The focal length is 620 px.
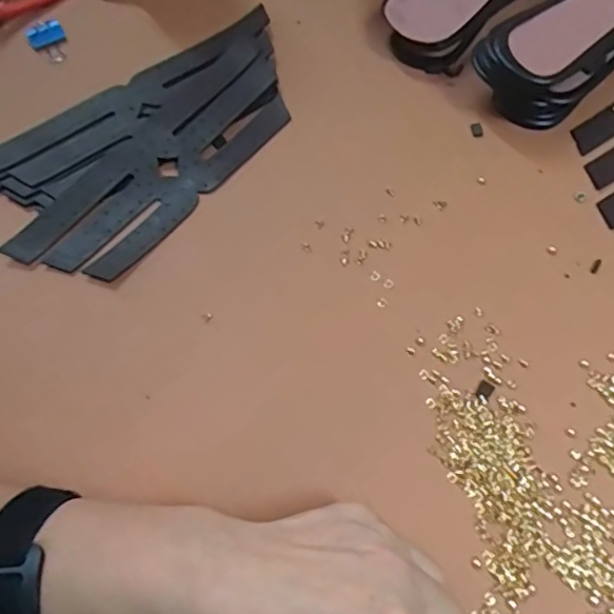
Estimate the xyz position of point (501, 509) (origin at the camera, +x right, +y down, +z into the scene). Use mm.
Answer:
(97, 101, 308)

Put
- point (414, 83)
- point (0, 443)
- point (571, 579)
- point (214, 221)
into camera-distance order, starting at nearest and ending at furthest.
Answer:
point (571, 579) < point (0, 443) < point (214, 221) < point (414, 83)

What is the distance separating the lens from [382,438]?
0.327m

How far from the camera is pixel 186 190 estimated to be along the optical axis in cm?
38.9

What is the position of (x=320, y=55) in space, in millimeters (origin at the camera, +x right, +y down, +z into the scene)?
(9, -172, 422)

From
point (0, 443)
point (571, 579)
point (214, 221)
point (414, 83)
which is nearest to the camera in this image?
point (571, 579)

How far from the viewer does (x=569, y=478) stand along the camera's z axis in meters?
0.314

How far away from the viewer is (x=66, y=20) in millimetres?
453

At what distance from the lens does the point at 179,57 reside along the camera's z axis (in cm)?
42.6

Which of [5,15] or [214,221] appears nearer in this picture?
[214,221]

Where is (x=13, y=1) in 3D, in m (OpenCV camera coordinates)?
(-0.208, -0.216, 0.436)

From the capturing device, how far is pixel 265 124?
408 mm

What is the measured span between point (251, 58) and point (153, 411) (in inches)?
9.64

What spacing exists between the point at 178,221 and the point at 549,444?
24.8 cm

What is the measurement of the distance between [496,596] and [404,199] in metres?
0.226

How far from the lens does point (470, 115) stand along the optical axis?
40.9cm

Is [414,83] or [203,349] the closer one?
[203,349]

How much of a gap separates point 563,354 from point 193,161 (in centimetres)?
25.1

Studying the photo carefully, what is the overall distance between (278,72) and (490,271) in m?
0.193

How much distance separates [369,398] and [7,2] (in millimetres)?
374

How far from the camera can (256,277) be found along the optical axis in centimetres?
36.4

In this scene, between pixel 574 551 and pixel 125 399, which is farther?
pixel 125 399

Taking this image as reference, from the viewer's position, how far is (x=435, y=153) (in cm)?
39.7
